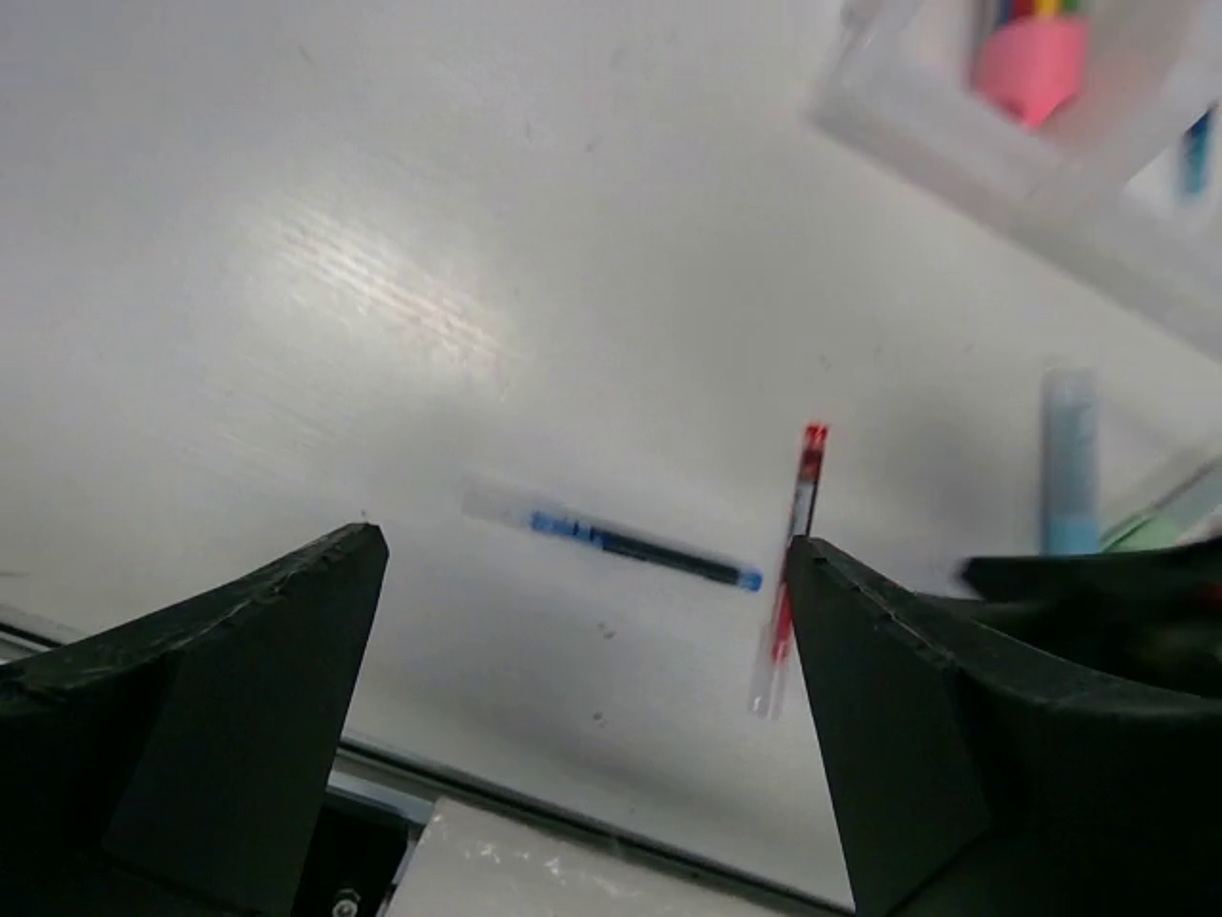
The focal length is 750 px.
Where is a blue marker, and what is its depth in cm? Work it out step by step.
Position in the image: (499, 505)
Edge pixels: (466, 495), (762, 577)
Span in pixels = sqrt((762 - 466)^2 + (577 - 495)^2) = 307 px
Actual span: about 14.1 cm
Depth = focal length * actual span / span in pixels = 750 * 14.1 / 307 = 34.4 cm
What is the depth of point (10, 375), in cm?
28.0
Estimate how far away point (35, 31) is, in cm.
27.1
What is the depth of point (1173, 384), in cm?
38.7
